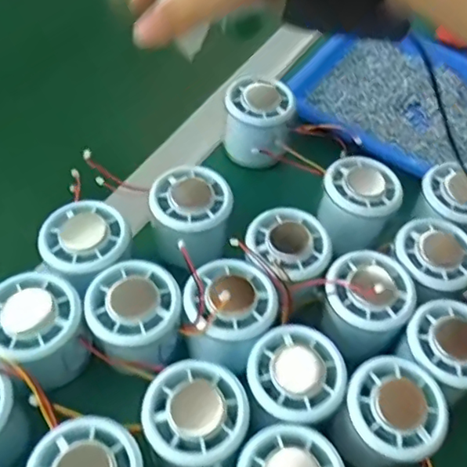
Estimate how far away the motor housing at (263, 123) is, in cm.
47.2
